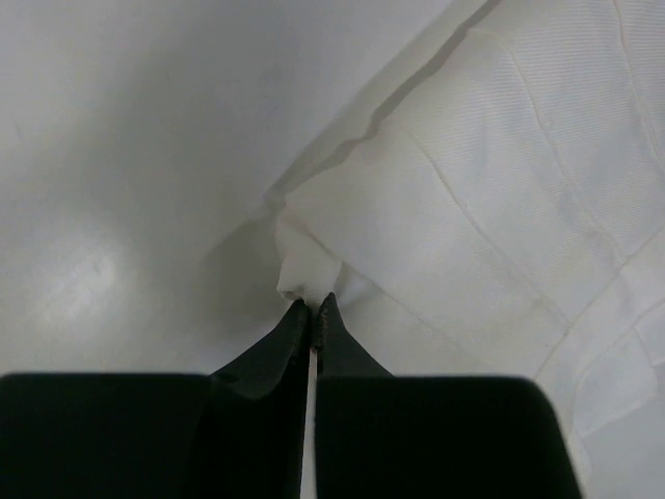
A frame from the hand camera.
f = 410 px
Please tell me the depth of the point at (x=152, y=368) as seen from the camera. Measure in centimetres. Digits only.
14.3
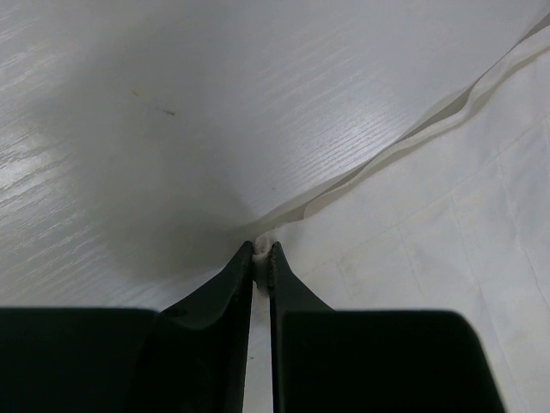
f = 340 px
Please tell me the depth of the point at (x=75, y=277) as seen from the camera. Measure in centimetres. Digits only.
12.5
